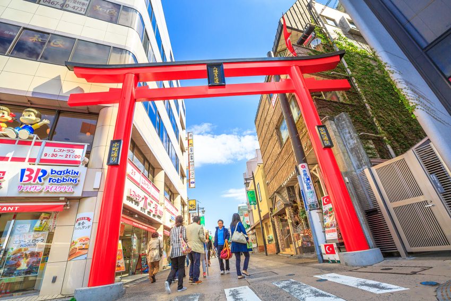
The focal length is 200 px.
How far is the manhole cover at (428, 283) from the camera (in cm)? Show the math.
Endpoints: (420, 282), (438, 284)
True size ≈ 22.9 cm
Apparent size = sqrt((438 - 420)^2 + (284 - 282)^2) = 18 px
Distance from the camera = focal length * true size / apparent size = 200 * 22.9 / 18 = 254.4 cm
